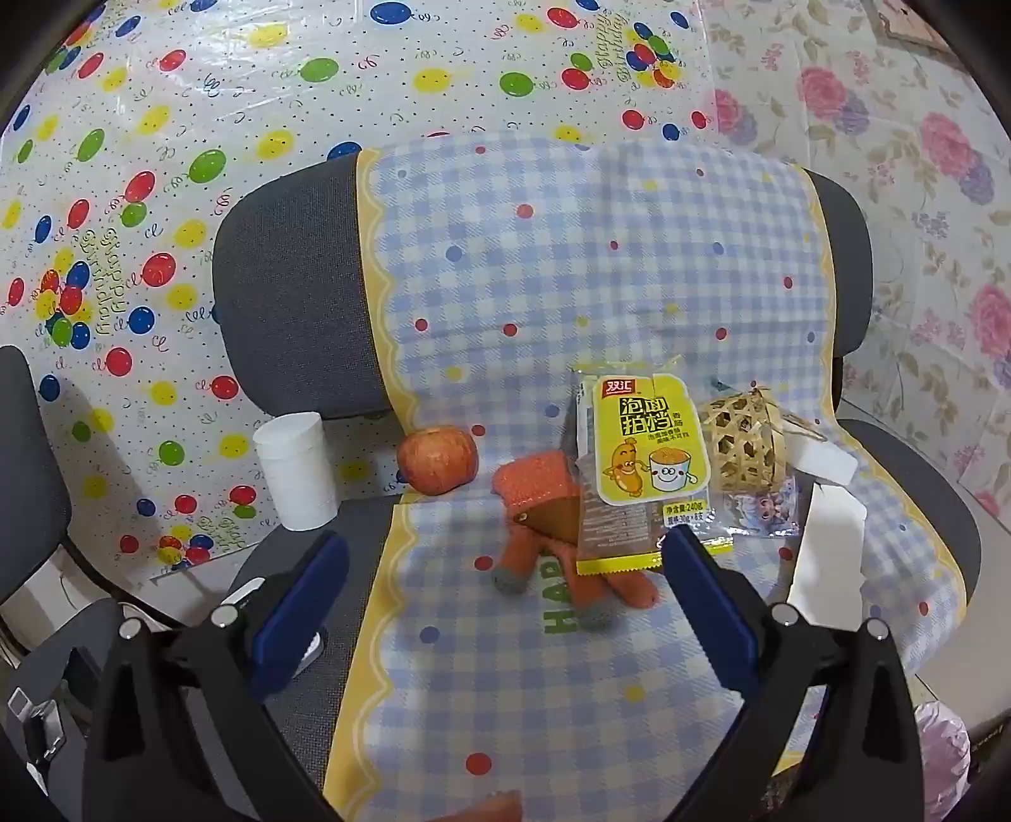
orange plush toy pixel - (556, 544)
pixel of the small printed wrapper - (768, 513)
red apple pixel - (438, 466)
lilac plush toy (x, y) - Not found.
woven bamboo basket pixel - (749, 446)
